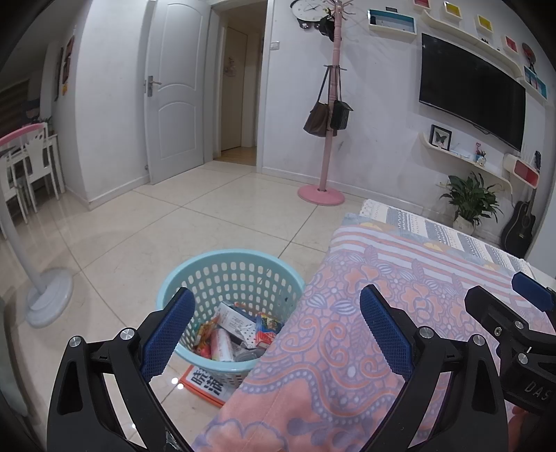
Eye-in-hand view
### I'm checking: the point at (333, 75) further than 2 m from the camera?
No.

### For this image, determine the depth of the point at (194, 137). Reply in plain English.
It's roughly 2.05 m from the lens.

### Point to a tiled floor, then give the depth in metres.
(215, 222), 1.22 m

